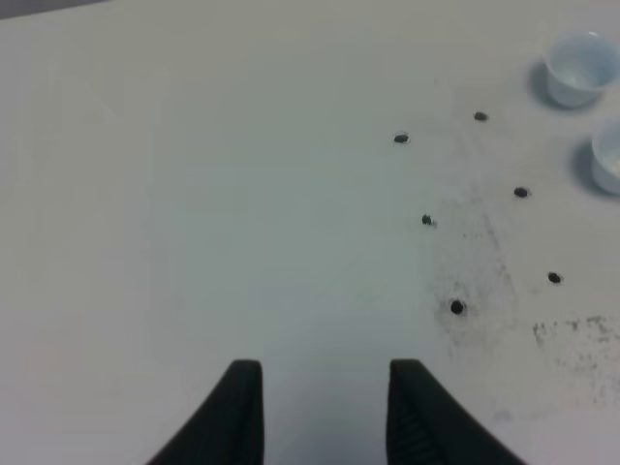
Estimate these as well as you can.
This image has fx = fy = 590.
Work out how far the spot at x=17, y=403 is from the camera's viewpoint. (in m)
Approximately 0.378 m.

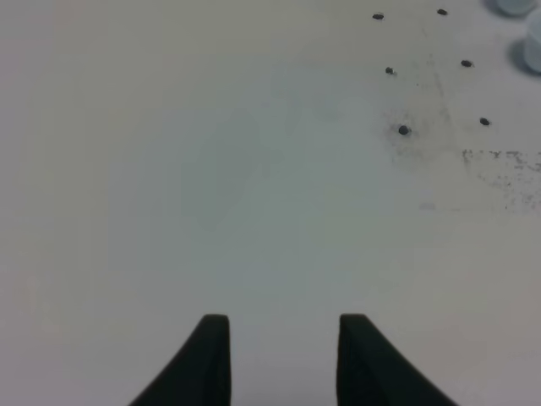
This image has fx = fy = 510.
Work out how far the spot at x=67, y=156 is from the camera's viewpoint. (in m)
Approximately 0.410 m.

